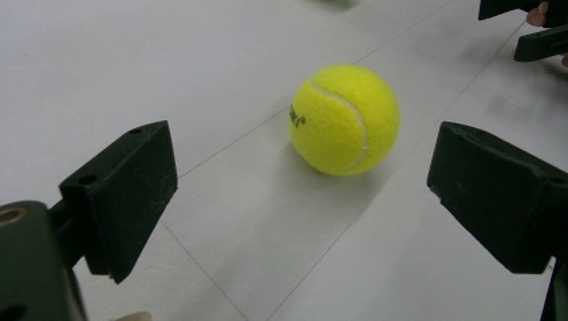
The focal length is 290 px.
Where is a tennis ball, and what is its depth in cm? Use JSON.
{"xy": [343, 121], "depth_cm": 15.0}
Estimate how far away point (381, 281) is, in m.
0.16
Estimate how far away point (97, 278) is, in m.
0.14
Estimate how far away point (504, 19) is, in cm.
40.6
